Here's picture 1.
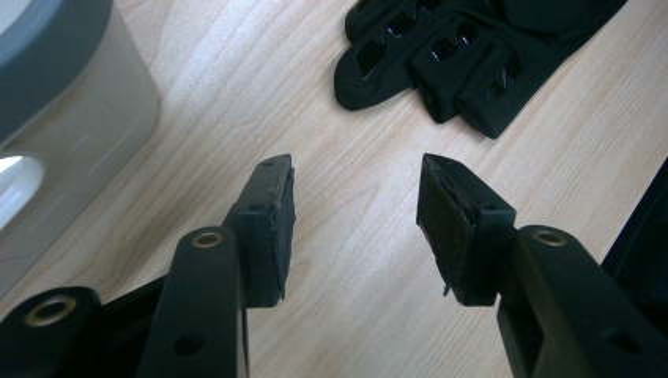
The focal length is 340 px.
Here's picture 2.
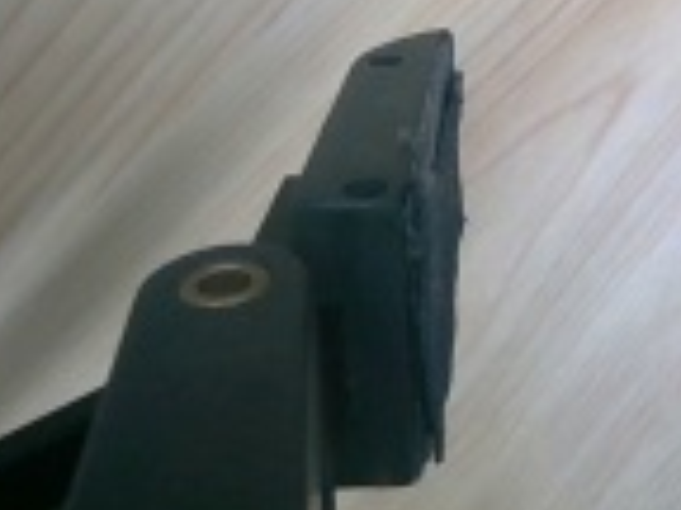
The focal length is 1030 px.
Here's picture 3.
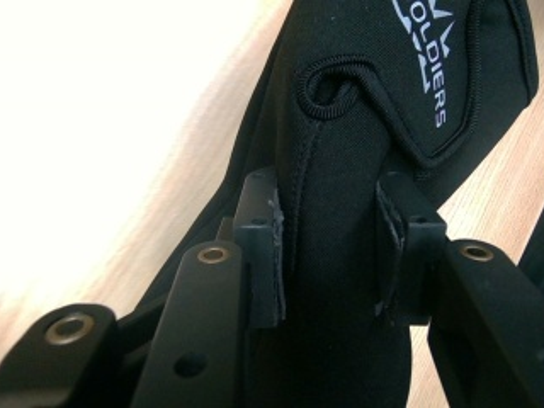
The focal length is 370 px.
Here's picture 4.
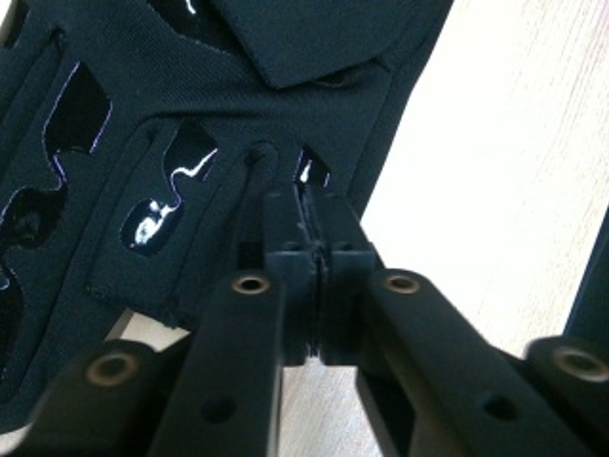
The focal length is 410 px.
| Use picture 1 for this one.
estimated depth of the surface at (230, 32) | 160 mm |
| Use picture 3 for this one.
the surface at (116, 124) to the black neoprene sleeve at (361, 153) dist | 141 mm |
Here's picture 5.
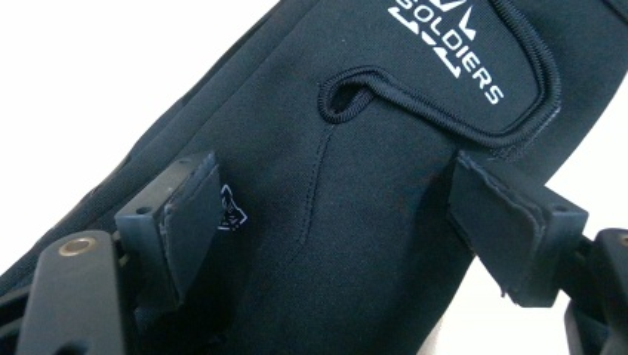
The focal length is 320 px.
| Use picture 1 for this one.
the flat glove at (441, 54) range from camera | 167 mm |
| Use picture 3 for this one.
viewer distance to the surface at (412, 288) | 81 mm |
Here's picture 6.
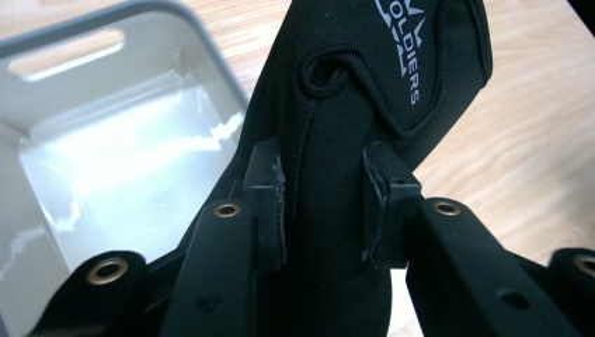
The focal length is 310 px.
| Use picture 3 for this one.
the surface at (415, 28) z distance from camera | 84 mm |
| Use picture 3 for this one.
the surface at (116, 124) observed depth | 186 mm |
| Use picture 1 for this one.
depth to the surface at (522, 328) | 68 mm |
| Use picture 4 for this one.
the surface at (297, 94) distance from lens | 104 mm |
